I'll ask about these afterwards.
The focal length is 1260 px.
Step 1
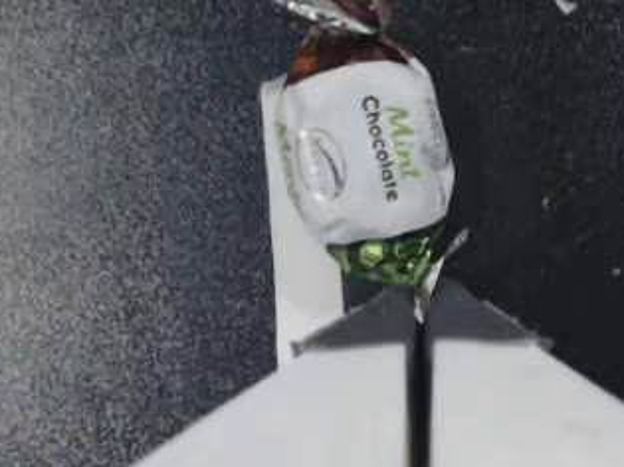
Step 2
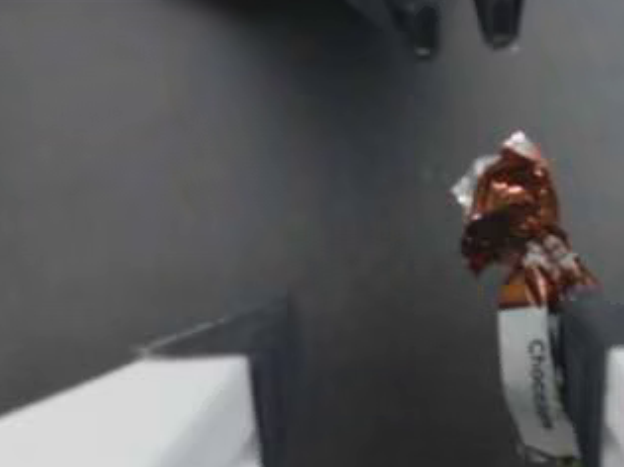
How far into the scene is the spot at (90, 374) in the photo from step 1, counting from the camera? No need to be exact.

18 cm or so.

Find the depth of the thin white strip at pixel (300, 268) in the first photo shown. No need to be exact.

Somewhere near 17 cm.

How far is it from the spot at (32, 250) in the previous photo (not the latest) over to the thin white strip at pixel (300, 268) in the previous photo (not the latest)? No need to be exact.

4 cm or so.

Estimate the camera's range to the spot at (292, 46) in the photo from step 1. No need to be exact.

Looks like 18 cm.

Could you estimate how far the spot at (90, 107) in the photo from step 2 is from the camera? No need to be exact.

I'd estimate 53 cm.

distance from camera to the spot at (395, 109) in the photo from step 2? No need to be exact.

It's roughly 50 cm from the lens.

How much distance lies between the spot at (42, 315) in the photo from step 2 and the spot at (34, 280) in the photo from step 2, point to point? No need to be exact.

It's about 2 cm.

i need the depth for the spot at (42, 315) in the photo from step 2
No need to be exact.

Its depth is about 46 cm.

